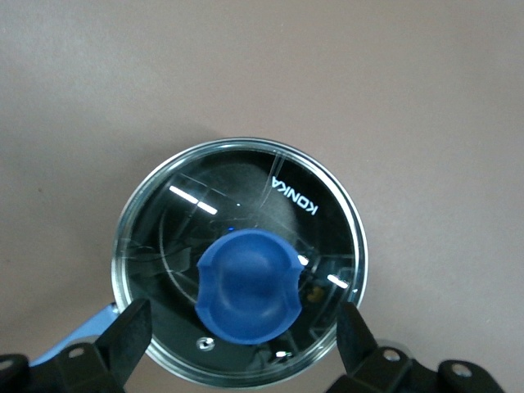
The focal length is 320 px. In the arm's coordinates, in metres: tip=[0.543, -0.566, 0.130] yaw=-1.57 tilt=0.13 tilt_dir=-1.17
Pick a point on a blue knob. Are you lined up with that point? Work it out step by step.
Blue knob: pixel (246, 287)
Where the gripper would land: (244, 317)
Offset right in the picture ~ 0.002 m
Offset up in the picture ~ 0.014 m
Picture right, in the arm's axes = (cos(yaw), sin(yaw)) = (cos(-1.57), sin(-1.57)) = (0.001, -1.000)
Picture up, in the arm's axes = (-sin(yaw), cos(yaw)) = (1.000, 0.001)
Move = offset right * picture right + offset up * picture up = 0.002 * (0.001, -1.000) + 0.014 * (1.000, 0.001) = (0.014, -0.002) m
Goal = tip + move = (0.543, -0.566) + (0.014, -0.002) = (0.557, -0.568) m
Length of the move = sqrt(0.014**2 + (-0.002)**2) = 0.014 m
Lined up (within 0.02 m)? 0.014 < 0.02, so yes
